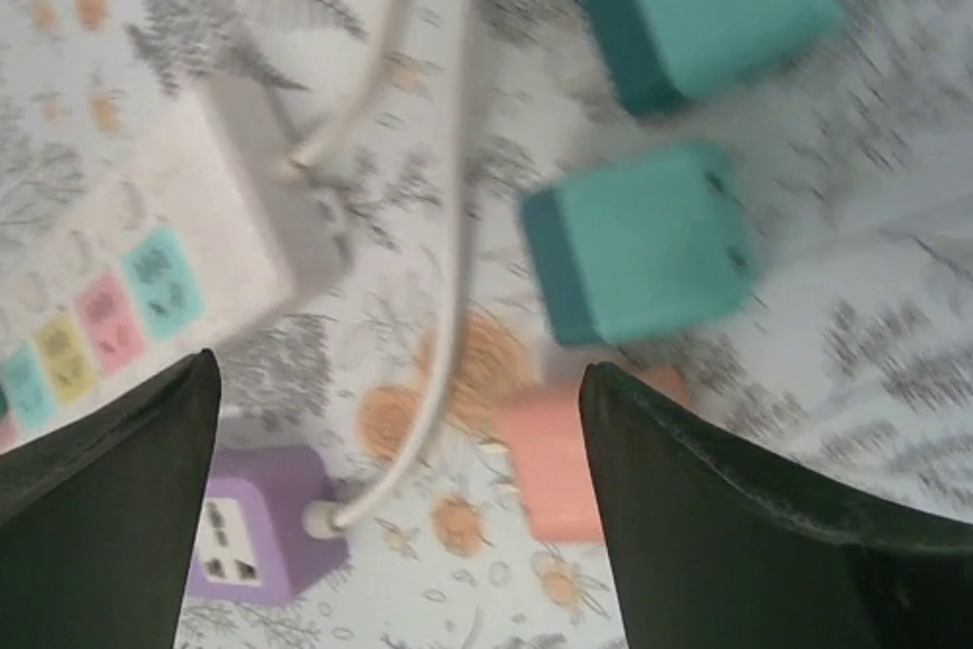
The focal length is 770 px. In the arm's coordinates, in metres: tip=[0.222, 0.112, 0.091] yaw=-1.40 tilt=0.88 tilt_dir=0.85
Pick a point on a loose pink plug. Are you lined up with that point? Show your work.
Loose pink plug: at (560, 457)
Spot straight below the gripper: (532, 316)
Gap right in the image ≈ 0.010 m
Gap up in the image ≈ -0.035 m
Image right, in the arm's axes = (cos(yaw), sin(yaw)) = (cos(-1.40), sin(-1.40)) = (0.170, -0.985)
Image up, in the arm's axes = (-sin(yaw), cos(yaw)) = (0.985, 0.170)
Move = gap right · image right + gap up · image up = 0.010 · (0.170, -0.985) + (-0.035) · (0.985, 0.170) = (-0.033, -0.016) m
Target = tip + move = (0.222, 0.112) + (-0.033, -0.016) = (0.189, 0.096) m
Distance to move = √((-0.033)² + (-0.016)²) = 0.037 m
Lined up (within 0.02 m)? 0.037 ≥ 0.02, so no
